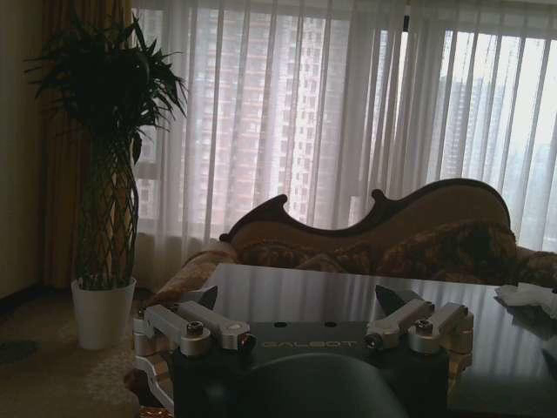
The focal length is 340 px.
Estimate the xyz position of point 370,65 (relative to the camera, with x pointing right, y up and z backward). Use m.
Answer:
(0.666, 1.062, -2.467)

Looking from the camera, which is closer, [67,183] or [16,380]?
[16,380]

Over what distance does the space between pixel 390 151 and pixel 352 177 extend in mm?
332

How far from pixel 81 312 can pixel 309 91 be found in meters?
1.993

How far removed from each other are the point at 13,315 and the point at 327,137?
236.5 cm

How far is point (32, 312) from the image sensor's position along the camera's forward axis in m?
2.178

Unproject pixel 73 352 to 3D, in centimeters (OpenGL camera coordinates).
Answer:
(-106.9, -73.0, -178.0)

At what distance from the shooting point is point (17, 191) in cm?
218.5

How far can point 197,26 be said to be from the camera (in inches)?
95.23

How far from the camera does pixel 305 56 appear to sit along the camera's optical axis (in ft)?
8.025

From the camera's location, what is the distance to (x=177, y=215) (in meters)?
2.565

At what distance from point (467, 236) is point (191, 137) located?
188.9cm

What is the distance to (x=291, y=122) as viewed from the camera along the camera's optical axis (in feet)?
8.158

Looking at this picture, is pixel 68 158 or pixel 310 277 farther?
pixel 68 158

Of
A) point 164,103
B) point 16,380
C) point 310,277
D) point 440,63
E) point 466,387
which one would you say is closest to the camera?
point 466,387

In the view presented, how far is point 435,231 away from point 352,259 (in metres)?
0.459

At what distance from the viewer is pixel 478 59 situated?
8.145ft

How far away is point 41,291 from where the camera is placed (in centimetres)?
243.2

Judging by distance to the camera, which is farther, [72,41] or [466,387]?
[72,41]

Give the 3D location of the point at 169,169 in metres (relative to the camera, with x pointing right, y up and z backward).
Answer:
(-0.805, 0.320, -2.533)

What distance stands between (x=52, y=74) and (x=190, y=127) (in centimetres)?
98.2

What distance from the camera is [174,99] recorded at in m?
1.967

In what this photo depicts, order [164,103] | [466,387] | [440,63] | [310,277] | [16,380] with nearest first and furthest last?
[466,387] < [310,277] < [16,380] < [164,103] < [440,63]
